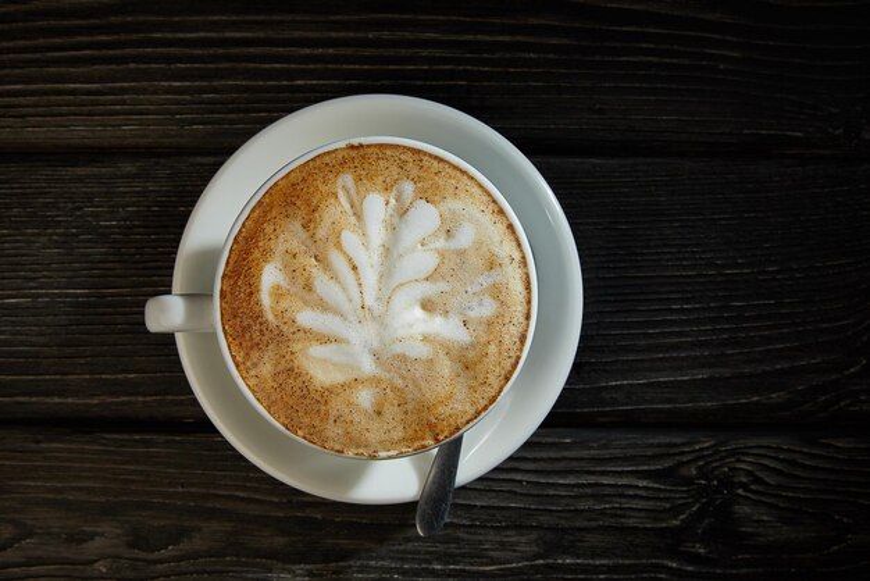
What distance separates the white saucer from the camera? Around 0.494 m
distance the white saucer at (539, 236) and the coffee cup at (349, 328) Around 0.084 m
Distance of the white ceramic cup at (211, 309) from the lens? Around 0.465 m
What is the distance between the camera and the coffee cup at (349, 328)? Around 0.462 m
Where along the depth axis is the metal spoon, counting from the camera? Around 0.489 m
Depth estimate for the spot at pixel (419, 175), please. Around 0.464 m
